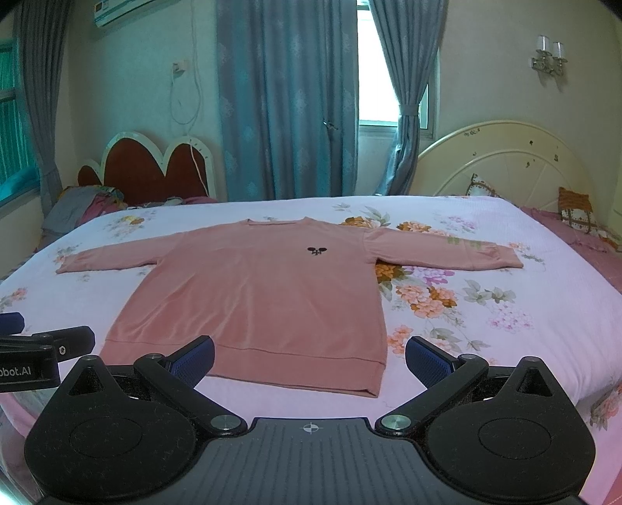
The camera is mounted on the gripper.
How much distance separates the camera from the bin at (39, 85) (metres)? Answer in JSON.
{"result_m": null}
how far away is pixel (416, 158) from the camera in this shot
(in metres) Answer in JSON.
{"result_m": 1.55}
What distance separates the cream round headboard from the camera (metres)? Answer in JSON.
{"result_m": 1.45}
Depth reading at pixel (486, 70) (metres)? Answer in JSON.
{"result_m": 1.24}
Where in the image can you see the pale lilac floral sheet? Answer in JSON.
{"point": [505, 310]}
